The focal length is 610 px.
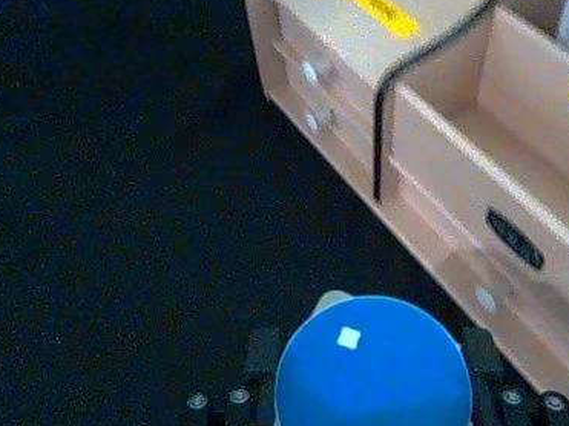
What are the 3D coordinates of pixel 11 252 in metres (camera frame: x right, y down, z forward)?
(-0.144, 0.020, 0.337)

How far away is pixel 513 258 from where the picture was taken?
241mm

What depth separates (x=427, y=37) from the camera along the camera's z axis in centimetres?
28.1

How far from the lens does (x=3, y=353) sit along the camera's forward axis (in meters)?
0.306

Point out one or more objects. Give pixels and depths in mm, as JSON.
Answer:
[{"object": "box", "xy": [470, 98], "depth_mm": 294}, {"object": "blue lid", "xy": [373, 383], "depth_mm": 153}]

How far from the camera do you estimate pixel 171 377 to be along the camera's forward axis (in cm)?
28.8

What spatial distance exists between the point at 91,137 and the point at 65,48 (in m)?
0.091

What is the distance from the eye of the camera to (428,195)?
0.906 ft

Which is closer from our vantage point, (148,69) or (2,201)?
(2,201)

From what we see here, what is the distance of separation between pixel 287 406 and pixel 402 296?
152 mm

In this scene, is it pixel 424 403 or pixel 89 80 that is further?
pixel 89 80

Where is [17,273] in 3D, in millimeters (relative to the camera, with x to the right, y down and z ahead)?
(-137, 31, 329)

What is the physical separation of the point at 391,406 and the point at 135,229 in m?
0.217

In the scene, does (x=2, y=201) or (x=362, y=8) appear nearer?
(x=362, y=8)

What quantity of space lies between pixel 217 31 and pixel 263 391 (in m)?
0.326

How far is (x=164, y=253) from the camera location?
1.066ft

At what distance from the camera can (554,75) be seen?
0.242 metres

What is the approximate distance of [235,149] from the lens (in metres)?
0.360
